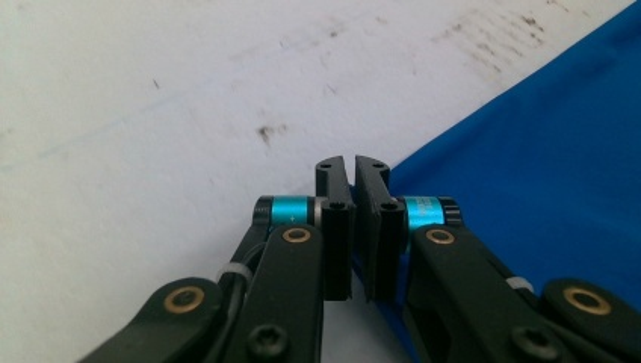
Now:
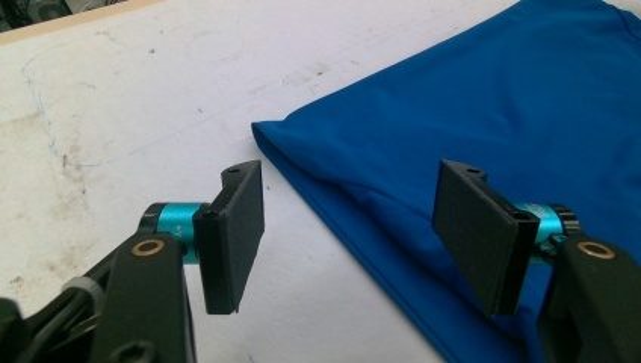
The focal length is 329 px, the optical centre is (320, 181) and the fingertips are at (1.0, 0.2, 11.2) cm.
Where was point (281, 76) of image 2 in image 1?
[279, 34]
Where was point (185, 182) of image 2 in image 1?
[133, 212]
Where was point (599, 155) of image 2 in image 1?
out of view
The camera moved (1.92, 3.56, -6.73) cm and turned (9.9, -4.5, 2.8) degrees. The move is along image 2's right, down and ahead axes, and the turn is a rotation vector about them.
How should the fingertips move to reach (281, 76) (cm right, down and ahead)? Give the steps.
In image 1: (279, 34)
Lens distortion: small
With the camera's turn undone = (279, 34) rotated by (-9.9, 4.5, -2.8) degrees = (301, 100)
Disparity in y = 100 - 76 = 24 px
Pixels from centre = 100 - 181 = -81 px
Depth = (focal length * move down - pixels from centre * move ahead) / disparity = (329 * 3.56 - (-81) * (-6.73)) / 24 = (1171.24 - 545.13) / 24 = 626.11 / 24 = 26.1 cm
Right of the camera = (x - centre x) * depth / focal length = (281 - 320) * 26.1 / 329 = -3.1 cm
Down from the camera = (y - centre y) * depth / focal length = (76 - 181) * 26.1 / 329 = -8.3 cm
Offset = (right, down, depth) - fingertips = (-3.1, -8.3, 26.1) - (1.0, 0.2, 11.2) = (-4.1, -8.5, 14.9) cm
Between the fingers? no
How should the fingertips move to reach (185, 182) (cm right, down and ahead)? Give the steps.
In image 1: (133, 212)
Lens distortion: small
With the camera's turn undone = (133, 212) rotated by (-9.9, 4.5, -2.8) degrees = (163, 277)
Disparity in y = 277 - 182 = 95 px
Pixels from centre = 277 - 181 = 96 px
Depth = (focal length * move down - pixels from centre * move ahead) / disparity = (329 * 3.56 - 96 * (-6.73)) / 95 = (1171.24 - (-646.08)) / 95 = 1817.32 / 95 = 19.1 cm
Right of the camera = (x - centre x) * depth / focal length = (185 - 320) * 19.1 / 329 = -7.8 cm
Down from the camera = (y - centre y) * depth / focal length = (182 - 181) * 19.1 / 329 = 0.1 cm
Offset = (right, down, depth) - fingertips = (-7.8, 0.1, 19.1) - (1.0, 0.2, 11.2) = (-8.8, -0.1, 7.9) cm
Between the fingers? no
